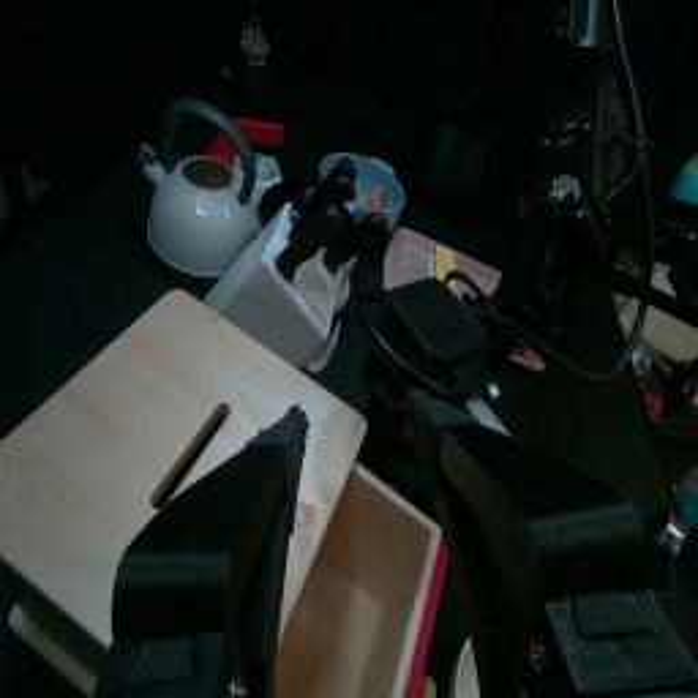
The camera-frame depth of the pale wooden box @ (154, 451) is 200 millimetres.
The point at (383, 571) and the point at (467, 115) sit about 504 millimetres from each other.
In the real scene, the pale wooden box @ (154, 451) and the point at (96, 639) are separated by 62 millimetres, point to point.
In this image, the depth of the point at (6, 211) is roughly 385 millimetres.
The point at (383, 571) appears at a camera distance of 257 millimetres.
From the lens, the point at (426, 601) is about 199 millimetres away.
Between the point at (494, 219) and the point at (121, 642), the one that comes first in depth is the point at (121, 642).
